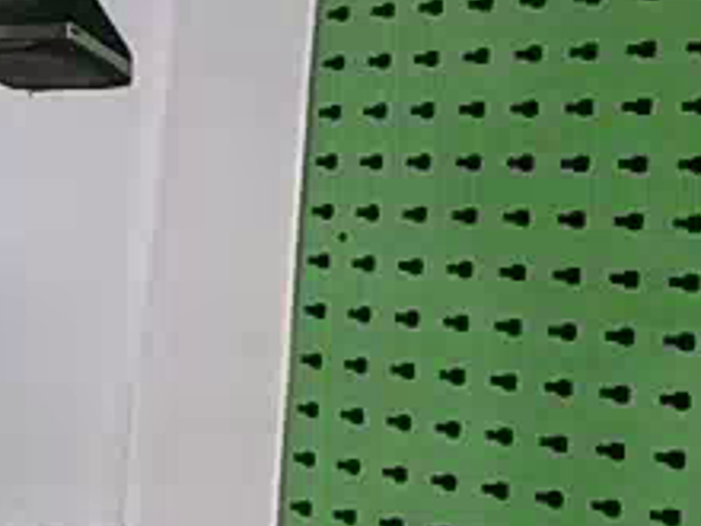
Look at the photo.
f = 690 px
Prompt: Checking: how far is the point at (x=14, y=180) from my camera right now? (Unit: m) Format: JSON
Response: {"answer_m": 0.440}

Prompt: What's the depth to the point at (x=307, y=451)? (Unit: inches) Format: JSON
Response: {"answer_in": 27.5}

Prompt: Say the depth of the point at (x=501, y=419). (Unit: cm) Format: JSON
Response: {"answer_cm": 61.0}

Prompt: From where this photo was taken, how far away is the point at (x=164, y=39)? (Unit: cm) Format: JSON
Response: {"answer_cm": 54.7}

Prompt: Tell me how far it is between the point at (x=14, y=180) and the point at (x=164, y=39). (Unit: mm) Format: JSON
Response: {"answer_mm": 170}

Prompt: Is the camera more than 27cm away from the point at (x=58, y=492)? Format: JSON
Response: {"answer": true}

